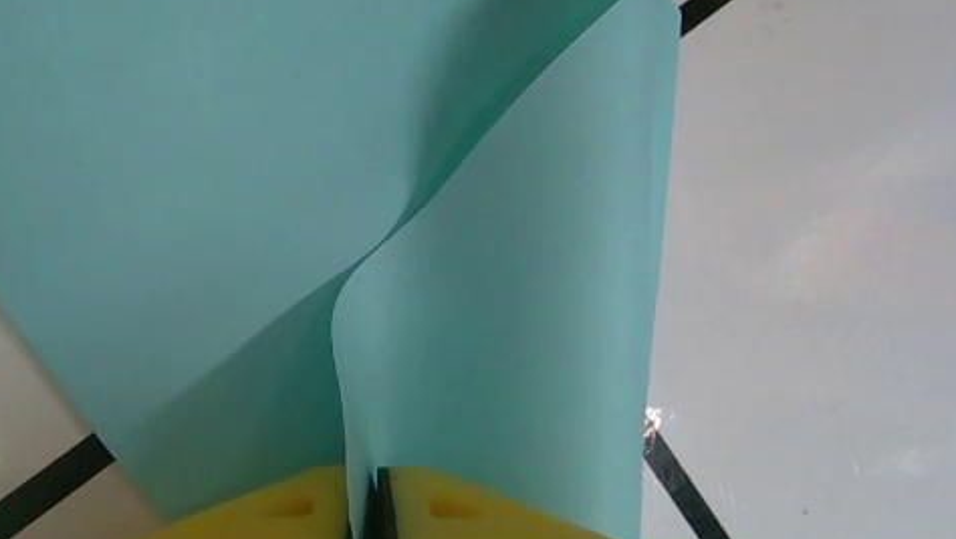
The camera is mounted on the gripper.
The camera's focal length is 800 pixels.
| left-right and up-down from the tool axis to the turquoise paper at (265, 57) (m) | 0.014 left, 0.045 up |
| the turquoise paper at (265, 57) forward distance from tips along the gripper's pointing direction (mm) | 30 |
